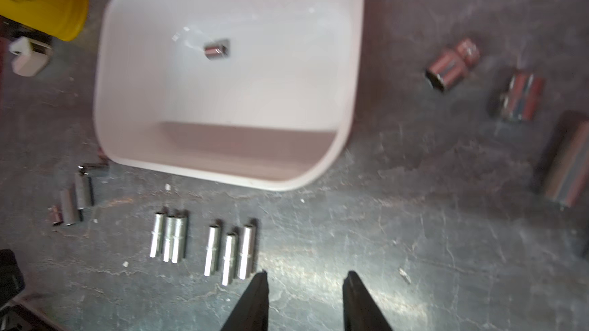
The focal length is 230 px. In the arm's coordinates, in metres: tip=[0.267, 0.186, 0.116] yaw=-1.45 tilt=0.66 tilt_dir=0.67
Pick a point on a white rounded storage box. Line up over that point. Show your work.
White rounded storage box: pixel (228, 175)
Spot straight below the gripper: (349, 232)
Gap right in the picture ≈ -0.071 m
Gap up in the picture ≈ 0.044 m
Picture right, in the arm's axes = (cos(yaw), sin(yaw)) = (cos(-1.45), sin(-1.45)) = (0.121, -0.993)
Picture up, in the arm's axes = (-sin(yaw), cos(yaw)) = (0.993, 0.121)
Move = gap right × picture right + gap up × picture up = -0.071 × (0.121, -0.993) + 0.044 × (0.993, 0.121) = (0.035, 0.076) m
Goal = tip + move = (0.267, 0.186) + (0.035, 0.076) = (0.302, 0.262) m
Length of the move = √(0.035² + 0.076²) = 0.084 m
Lined up already (within 0.02 m)? 0.084 ≥ 0.02, so no
